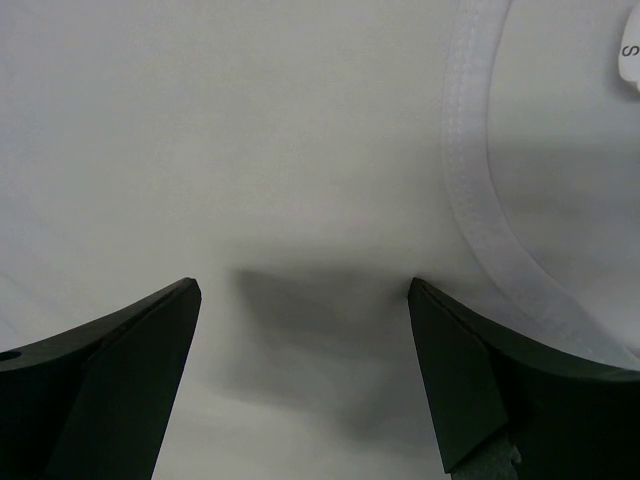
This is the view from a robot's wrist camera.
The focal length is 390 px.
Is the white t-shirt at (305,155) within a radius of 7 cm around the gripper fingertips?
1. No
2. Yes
2
